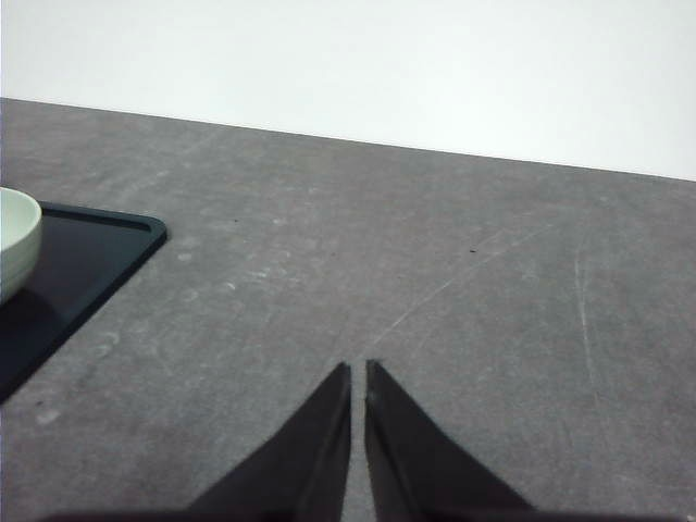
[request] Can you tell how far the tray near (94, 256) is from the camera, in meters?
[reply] Maybe 0.389 meters.
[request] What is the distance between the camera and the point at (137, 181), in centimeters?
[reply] Its depth is about 52.8 centimeters.
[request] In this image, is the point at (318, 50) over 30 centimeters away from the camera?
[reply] Yes
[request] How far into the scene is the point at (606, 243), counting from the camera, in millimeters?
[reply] It's roughly 504 millimeters from the lens.
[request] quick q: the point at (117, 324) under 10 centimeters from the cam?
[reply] No
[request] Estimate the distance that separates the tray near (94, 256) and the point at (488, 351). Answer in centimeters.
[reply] Roughly 30.9 centimeters.
